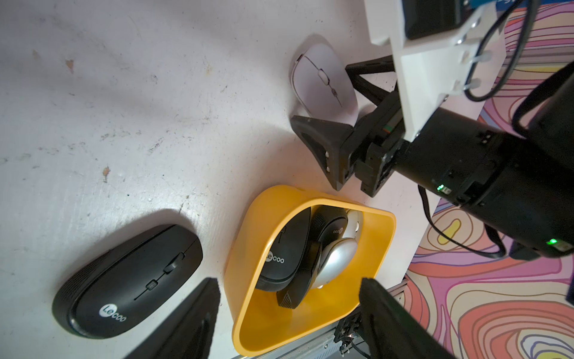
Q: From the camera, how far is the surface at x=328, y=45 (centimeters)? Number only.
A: 20.4
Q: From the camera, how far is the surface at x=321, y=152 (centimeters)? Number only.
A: 20.3
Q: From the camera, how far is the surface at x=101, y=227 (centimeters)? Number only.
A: 14.7
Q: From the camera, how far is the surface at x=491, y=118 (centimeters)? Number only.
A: 61.0
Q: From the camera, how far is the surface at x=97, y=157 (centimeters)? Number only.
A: 13.4
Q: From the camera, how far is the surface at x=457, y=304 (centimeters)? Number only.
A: 61.5
